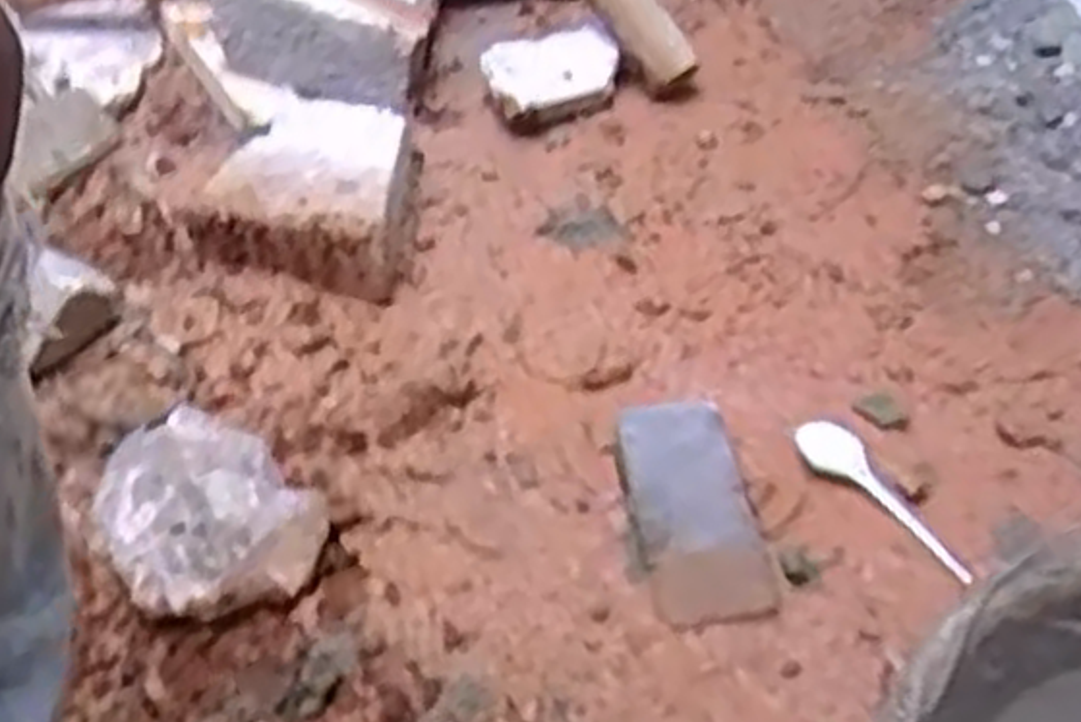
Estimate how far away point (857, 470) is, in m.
0.915
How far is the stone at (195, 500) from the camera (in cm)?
92.7
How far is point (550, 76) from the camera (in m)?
1.319
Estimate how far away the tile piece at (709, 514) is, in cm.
91.5
